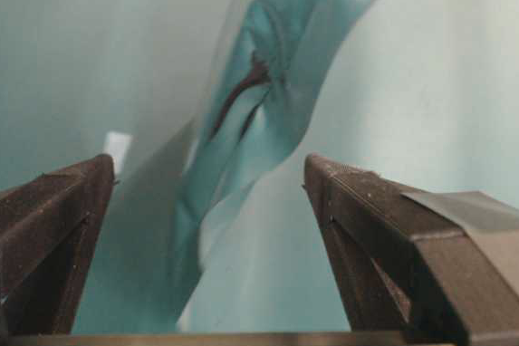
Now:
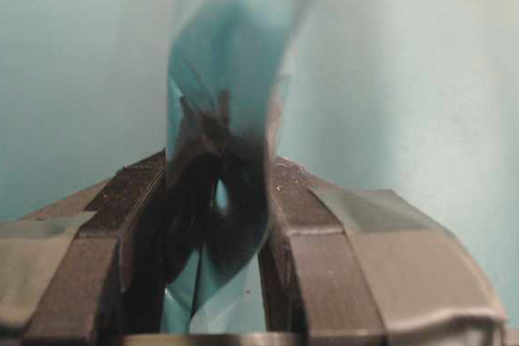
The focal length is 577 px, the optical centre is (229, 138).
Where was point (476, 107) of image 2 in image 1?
[433, 137]
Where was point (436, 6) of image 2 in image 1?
[408, 52]
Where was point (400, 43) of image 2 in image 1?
[377, 78]
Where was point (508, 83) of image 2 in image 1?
[460, 122]
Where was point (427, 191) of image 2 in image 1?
hidden
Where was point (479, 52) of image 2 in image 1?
[440, 93]
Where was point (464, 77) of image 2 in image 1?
[425, 112]
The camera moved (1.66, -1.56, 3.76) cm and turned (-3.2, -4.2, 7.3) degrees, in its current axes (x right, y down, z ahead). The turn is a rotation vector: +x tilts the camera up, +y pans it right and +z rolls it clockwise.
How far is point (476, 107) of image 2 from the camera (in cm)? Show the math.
In image 1: (433, 137)
Lens distortion: small
Without the rotation = (433, 137) rotated by (3.2, 4.2, -7.3) degrees = (479, 75)
Disparity in y = 75 - 107 = -32 px
Pixels from centre = 75 - 138 = -63 px
Depth = (focal length · move down - pixels from centre · move ahead) / disparity = (577 · (-1.56) - (-63) · 3.76) / (-32) = (-900.12 - (-236.88)) / (-32) = -663.24 / (-32) = 20.7 cm
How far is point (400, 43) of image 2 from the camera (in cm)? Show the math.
In image 1: (377, 78)
Lens distortion: small
Without the rotation = (377, 78) rotated by (3.2, 4.2, -7.3) degrees = (413, 22)
Disparity in y = 22 - 43 = -21 px
Pixels from centre = 22 - 138 = -116 px
Depth = (focal length · move down - pixels from centre · move ahead) / disparity = (577 · (-1.56) - (-116) · 3.76) / (-21) = (-900.12 - (-436.16)) / (-21) = -463.96 / (-21) = 22.1 cm
